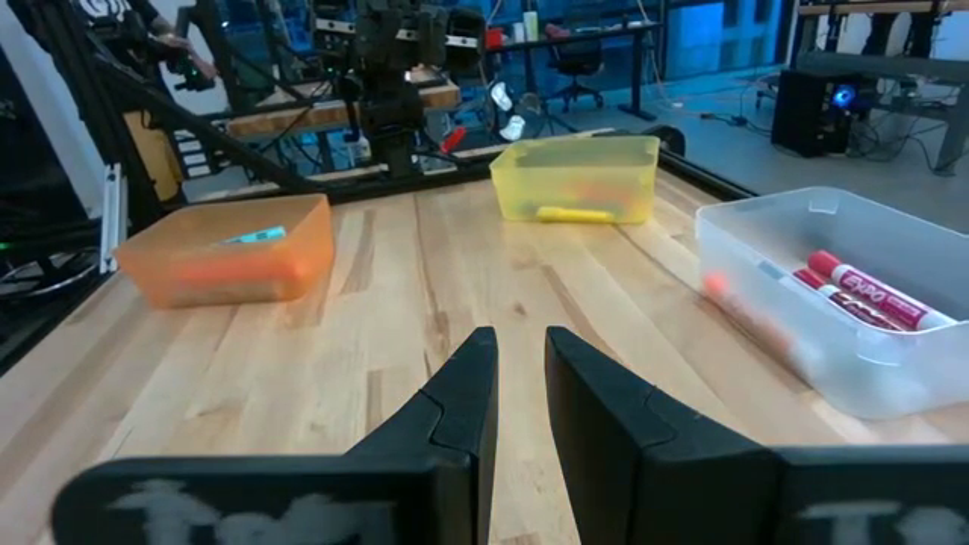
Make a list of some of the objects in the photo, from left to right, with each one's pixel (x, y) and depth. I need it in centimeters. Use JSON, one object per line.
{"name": "clear plastic bin", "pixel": [188, 258], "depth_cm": 46.4}
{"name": "blue marker", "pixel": [276, 232], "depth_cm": 55.8}
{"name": "yellow marker", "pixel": [545, 212], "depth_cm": 56.8}
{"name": "clear plastic bin", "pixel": [582, 179], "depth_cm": 53.8}
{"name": "black office chair", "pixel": [585, 58], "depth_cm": 487.5}
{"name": "clear plastic bin", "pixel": [753, 246], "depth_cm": 41.5}
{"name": "black computer tower", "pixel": [809, 120], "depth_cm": 308.6}
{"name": "red marker", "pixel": [838, 295], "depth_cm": 36.0}
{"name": "red marker", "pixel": [909, 312], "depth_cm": 32.6}

